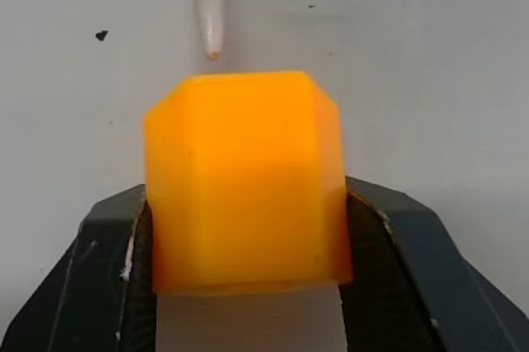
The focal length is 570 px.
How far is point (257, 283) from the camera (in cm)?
7.7
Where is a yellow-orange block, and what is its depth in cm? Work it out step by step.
Position in the image: (247, 178)
Endpoints: (239, 72), (252, 292)
Size in the image = sqrt((252 - 239)^2 + (292 - 72)^2) = 220 px
Actual size ≈ 3.2 cm
Distance = focal length * actual size / size in the image = 570 * 3.2 / 220 = 8.3 cm
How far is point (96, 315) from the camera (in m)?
0.06
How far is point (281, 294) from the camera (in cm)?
9.4
